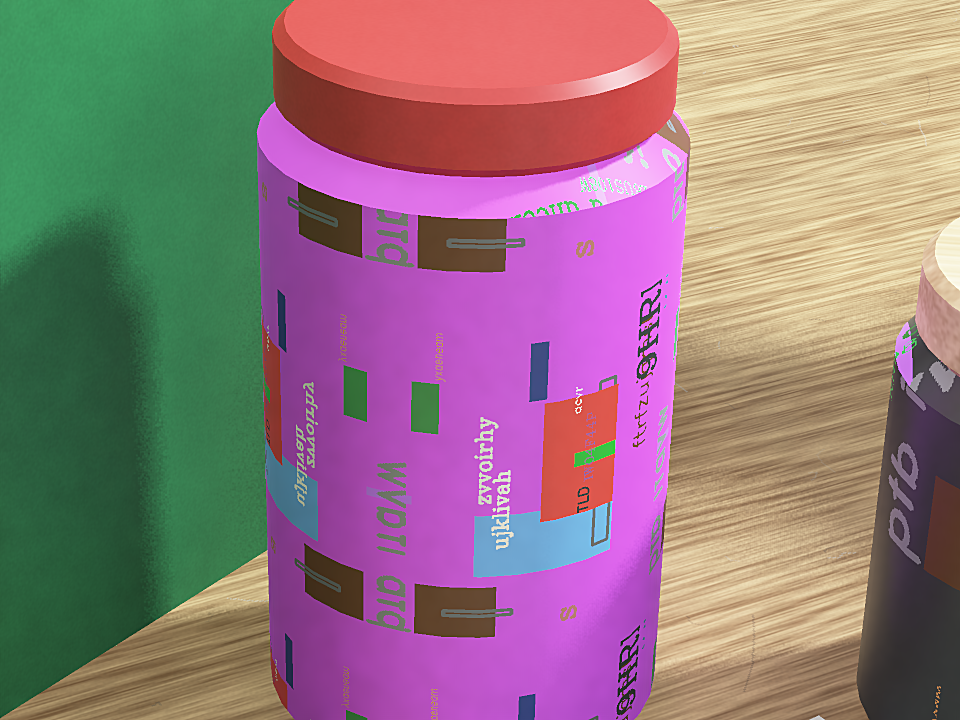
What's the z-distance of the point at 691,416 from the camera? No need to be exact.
55 cm

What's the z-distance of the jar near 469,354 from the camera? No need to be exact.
37 cm

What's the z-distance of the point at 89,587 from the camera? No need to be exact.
45 cm

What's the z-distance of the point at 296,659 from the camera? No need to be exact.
42 cm

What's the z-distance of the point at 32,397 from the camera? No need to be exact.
42 cm

